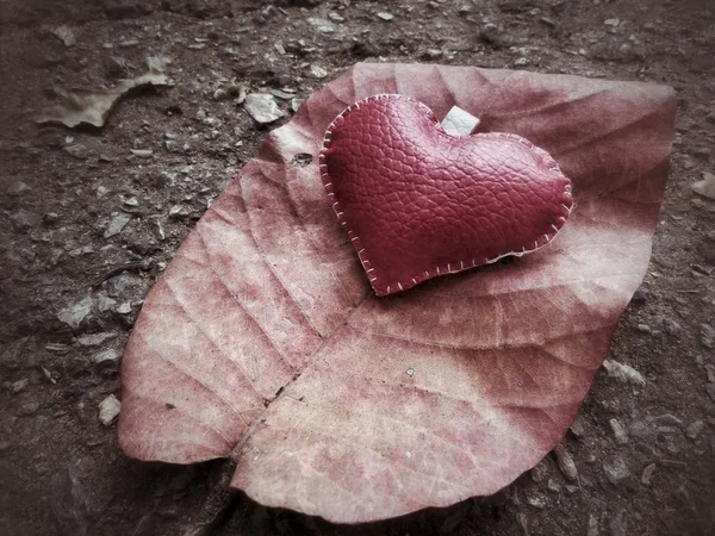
Query: Report the longest visible dimension of the small dried leaf fragment located at (95, 101).
Result: Roughly 50 mm
Query: Please tell me whether the small dried leaf fragment located at (95, 101) or the red leather heart is farther from the camera.
Result: The small dried leaf fragment
Query: How long do you think the red leather heart is?
Result: Roughly 71 mm
